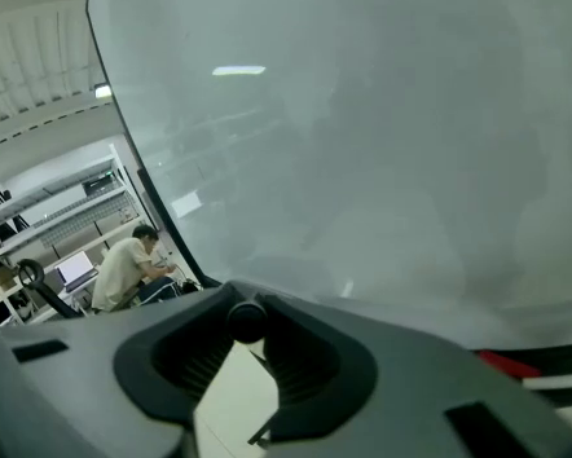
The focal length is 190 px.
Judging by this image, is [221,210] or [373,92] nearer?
[373,92]

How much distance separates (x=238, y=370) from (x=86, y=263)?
1866 mm

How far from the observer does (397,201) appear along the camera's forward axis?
0.116 meters

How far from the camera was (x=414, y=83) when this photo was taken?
73mm

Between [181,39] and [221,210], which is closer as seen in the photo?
[181,39]

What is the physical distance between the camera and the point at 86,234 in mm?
2386

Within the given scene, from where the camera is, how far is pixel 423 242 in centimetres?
12.1

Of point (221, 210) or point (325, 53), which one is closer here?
point (325, 53)

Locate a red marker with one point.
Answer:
(509, 364)

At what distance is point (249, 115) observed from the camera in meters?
0.135

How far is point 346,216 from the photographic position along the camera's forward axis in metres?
0.144

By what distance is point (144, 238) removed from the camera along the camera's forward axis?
1.403 m

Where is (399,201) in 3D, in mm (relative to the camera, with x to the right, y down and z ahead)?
(70, -15, 115)

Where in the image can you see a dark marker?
(247, 320)

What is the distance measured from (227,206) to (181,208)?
0.162 meters

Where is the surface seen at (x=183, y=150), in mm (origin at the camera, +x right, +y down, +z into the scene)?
(-135, -102, 220)

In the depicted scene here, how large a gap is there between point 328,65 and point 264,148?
0.078 metres

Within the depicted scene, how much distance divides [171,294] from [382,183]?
1.659 m

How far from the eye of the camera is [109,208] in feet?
6.870
